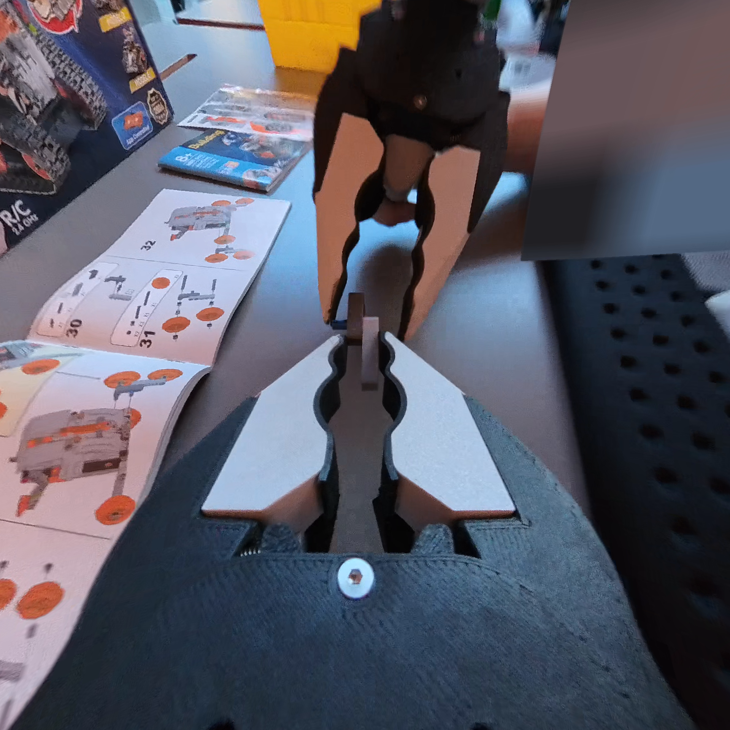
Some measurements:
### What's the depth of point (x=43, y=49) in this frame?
~23.8 centimetres

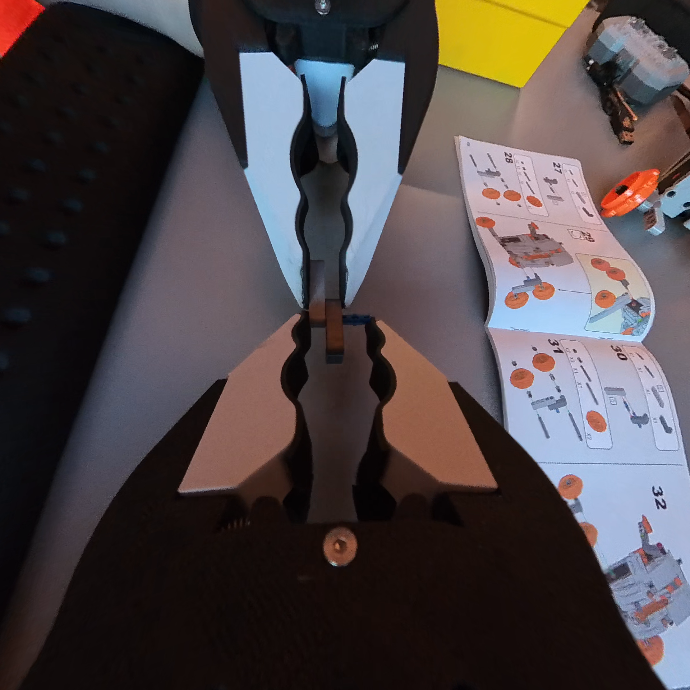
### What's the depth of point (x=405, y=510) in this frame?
~5.8 centimetres

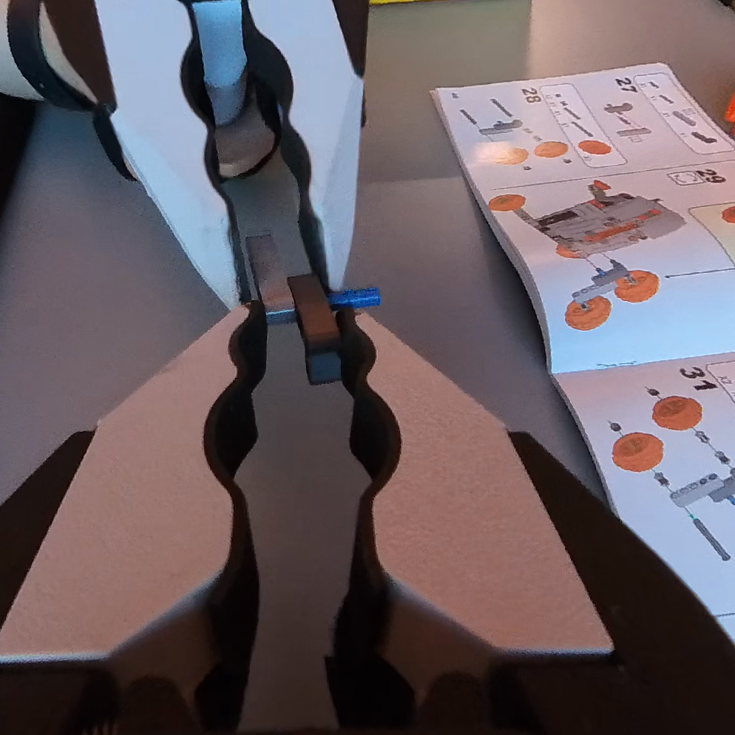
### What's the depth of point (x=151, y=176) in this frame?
~15.3 centimetres

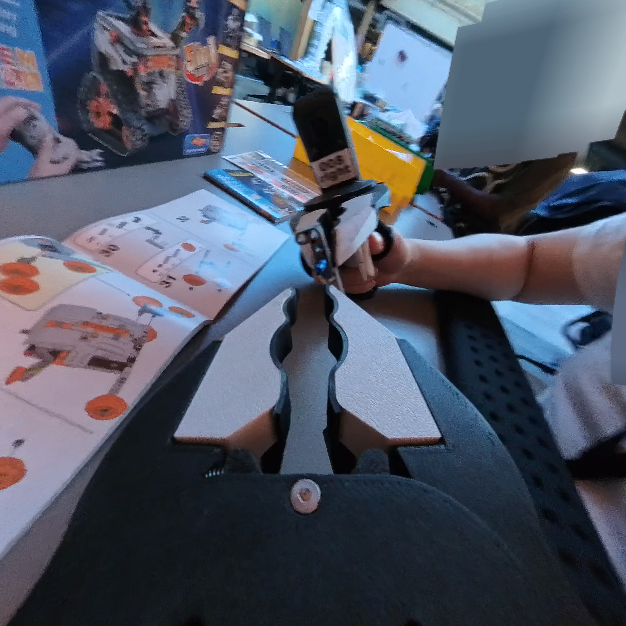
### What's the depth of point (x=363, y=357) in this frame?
~8.7 centimetres

